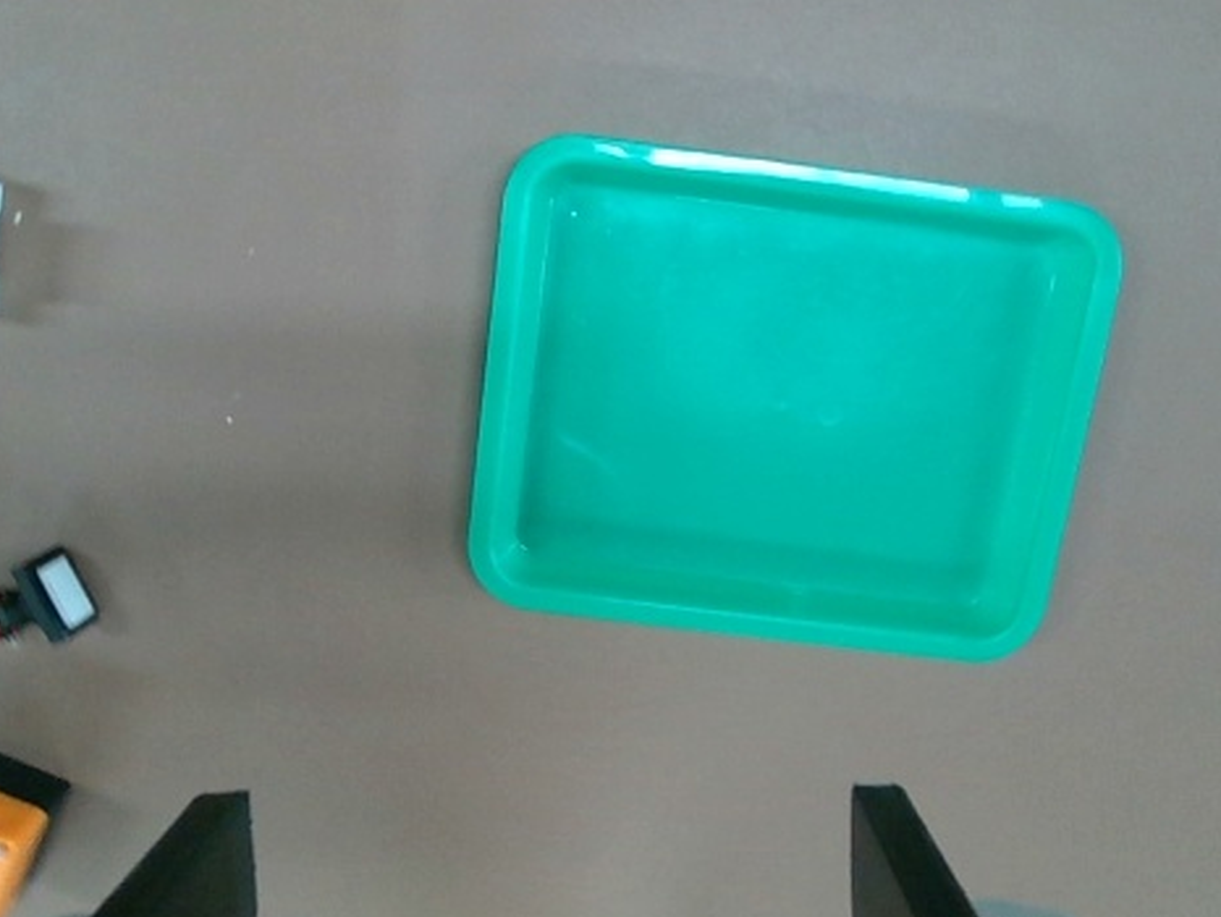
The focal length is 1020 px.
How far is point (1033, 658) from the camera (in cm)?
61.2
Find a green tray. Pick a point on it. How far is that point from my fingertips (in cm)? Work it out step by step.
Where the fingertips would meet: pixel (552, 805), depth ≈ 16.4 cm
Green tray: pixel (789, 394), depth ≈ 57.9 cm
Forward = object depth - fingertip depth = 57.9 - 16.4 = 41.5 cm
Right of the fingertips ≈ 10.8 cm
Down from the fingertips ≈ -8.4 cm
Straight-line distance = √(forward² + right² + down²) = √(41.5² + 10.8² + (-8.4)²) = 43.7 cm
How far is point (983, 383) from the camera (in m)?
0.576
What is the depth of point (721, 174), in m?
0.538
